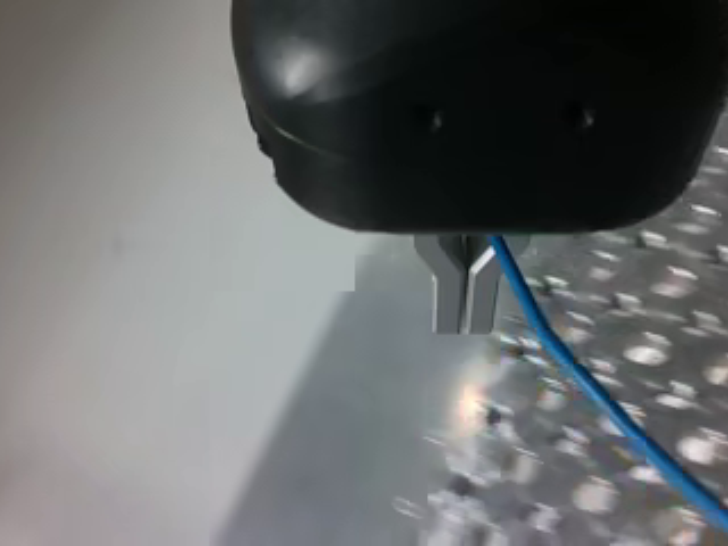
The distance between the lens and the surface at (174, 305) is 25 cm.
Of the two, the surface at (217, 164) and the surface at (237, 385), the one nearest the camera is the surface at (237, 385).
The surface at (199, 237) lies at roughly 26 cm from the camera.
